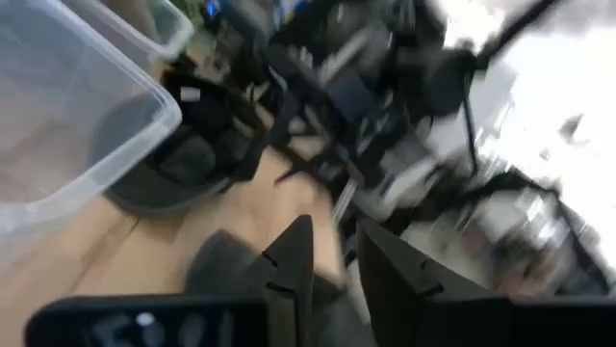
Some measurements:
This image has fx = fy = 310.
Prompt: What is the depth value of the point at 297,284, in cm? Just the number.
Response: 6.2

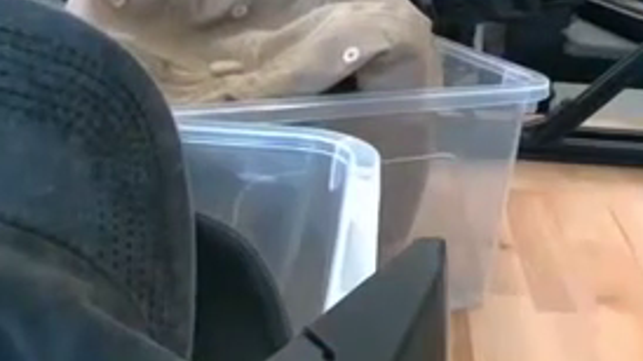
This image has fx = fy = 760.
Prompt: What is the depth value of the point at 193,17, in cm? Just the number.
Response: 44.8

